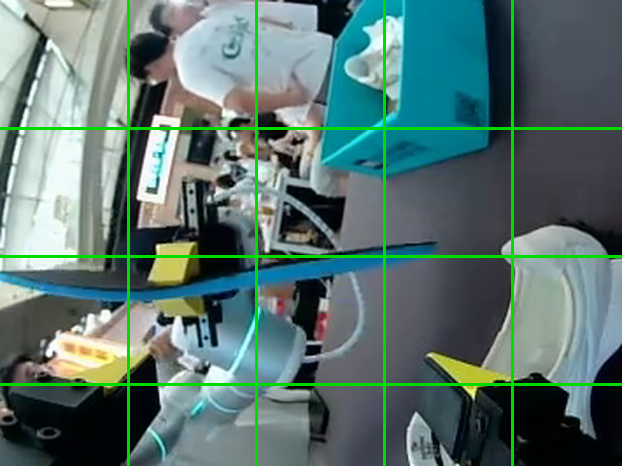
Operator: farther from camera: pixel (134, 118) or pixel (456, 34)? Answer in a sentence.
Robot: Checking pixel (134, 118) against pixel (456, 34), the farther from the camera turns out to be pixel (134, 118).
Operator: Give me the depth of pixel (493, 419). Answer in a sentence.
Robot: Measured from the camera, pixel (493, 419) is 0.069 meters away.
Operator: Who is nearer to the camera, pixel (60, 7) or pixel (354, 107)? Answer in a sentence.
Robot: In the comparison between pixel (60, 7) and pixel (354, 107), the closer to the camera is pixel (354, 107).
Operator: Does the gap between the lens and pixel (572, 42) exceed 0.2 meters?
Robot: Yes.
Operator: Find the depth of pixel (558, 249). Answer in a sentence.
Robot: The distance from the camera to pixel (558, 249) is 0.211 meters.
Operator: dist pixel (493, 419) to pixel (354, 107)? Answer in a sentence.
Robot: The 3D distance between pixel (493, 419) and pixel (354, 107) comes to 0.769 meters.
